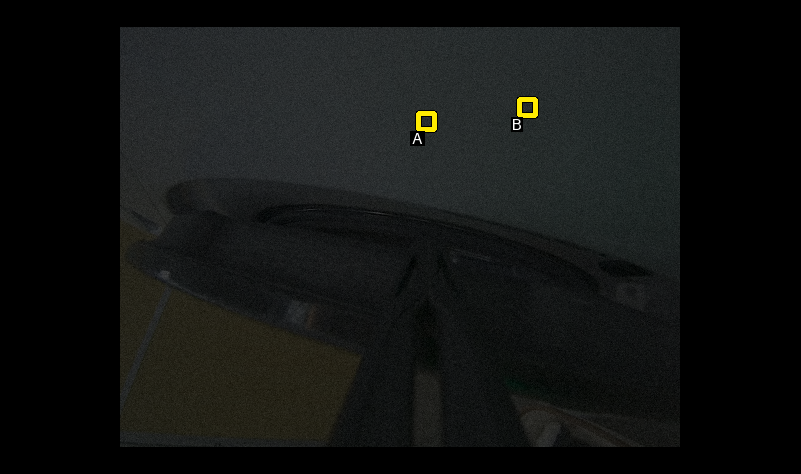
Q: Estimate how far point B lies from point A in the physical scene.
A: 2.4 cm.
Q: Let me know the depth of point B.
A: 5.9 cm.
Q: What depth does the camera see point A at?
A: 7.2 cm.
